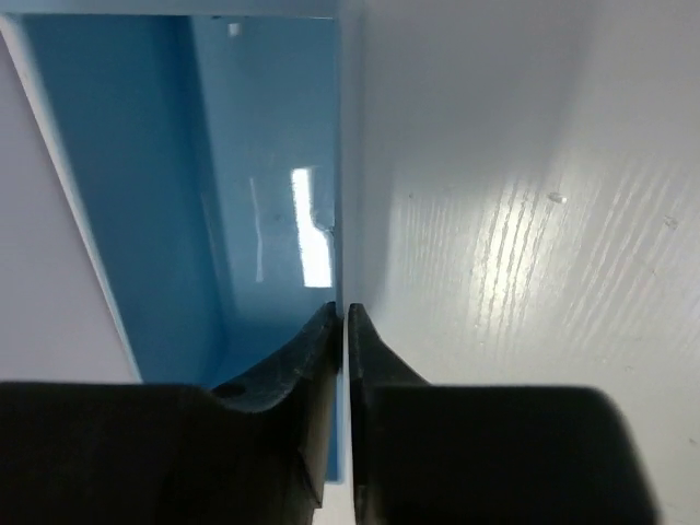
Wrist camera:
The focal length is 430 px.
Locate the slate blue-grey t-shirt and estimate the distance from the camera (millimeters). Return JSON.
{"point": null, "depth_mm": null}

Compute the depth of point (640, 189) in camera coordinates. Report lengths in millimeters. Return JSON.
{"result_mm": 151}

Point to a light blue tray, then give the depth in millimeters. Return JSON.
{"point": [220, 220], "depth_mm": 198}

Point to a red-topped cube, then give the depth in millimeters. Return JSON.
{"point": null, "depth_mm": null}

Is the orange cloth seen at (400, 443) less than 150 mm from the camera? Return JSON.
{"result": null}

